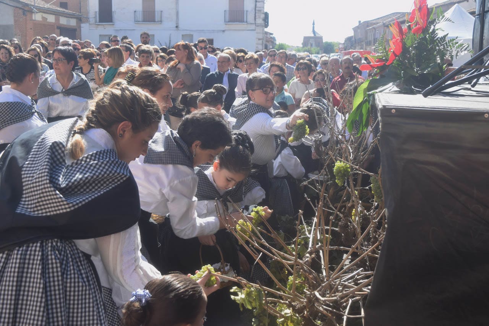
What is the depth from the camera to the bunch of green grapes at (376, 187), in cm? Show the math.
Edges: (373, 175), (379, 203)
Physical span across the line of sight ≈ 13.4 cm
Apparent span = √((379 − 373)² + (203 − 175)²) = 29 px
Focal length ≈ 490 px
Depth = focal length × physical span ÷ apparent span = 490 × 13.4 ÷ 29 = 226.4 cm
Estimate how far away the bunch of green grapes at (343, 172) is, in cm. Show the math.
Edges: (340, 161), (340, 186)
Physical span across the line of sight ≈ 13.0 cm
Apparent span = 186 − 161 = 25 px
Depth = focal length × physical span ÷ apparent span = 490 × 13.0 ÷ 25 = 254.8 cm
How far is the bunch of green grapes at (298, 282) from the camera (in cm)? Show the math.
Edges: (286, 286), (307, 286)
Physical span across the line of sight ≈ 10.8 cm
Apparent span = 307 − 286 = 21 px
Depth = focal length × physical span ÷ apparent span = 490 × 10.8 ÷ 21 = 252.0 cm
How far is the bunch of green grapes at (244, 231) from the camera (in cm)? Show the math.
Edges: (243, 219), (243, 241)
Physical span across the line of sight ≈ 11.8 cm
Apparent span = 241 − 219 = 22 px
Depth = focal length × physical span ÷ apparent span = 490 × 11.8 ÷ 22 = 262.8 cm
